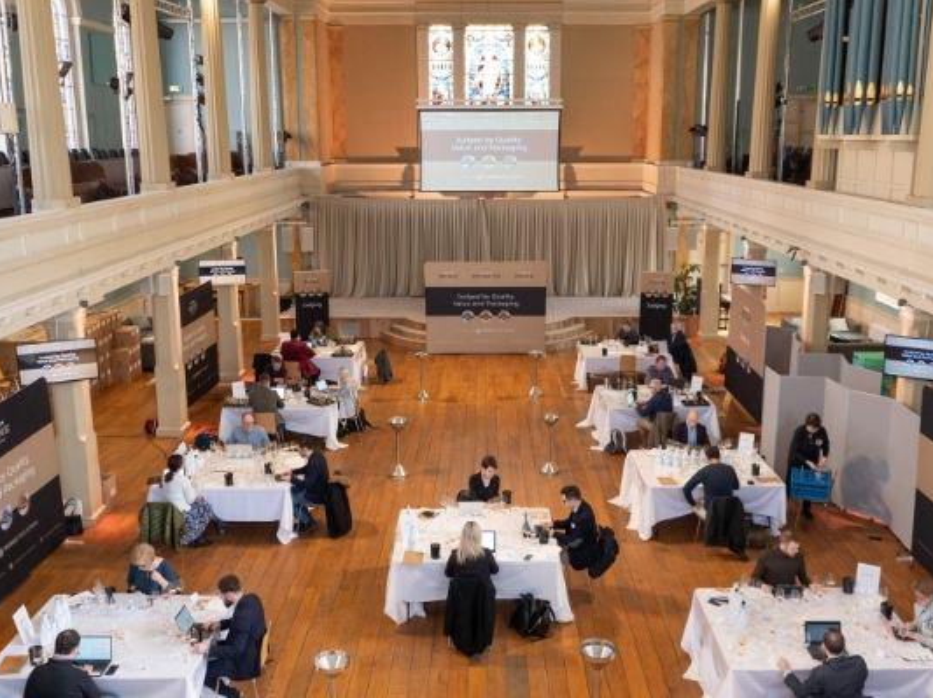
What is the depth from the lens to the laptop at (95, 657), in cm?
760.5
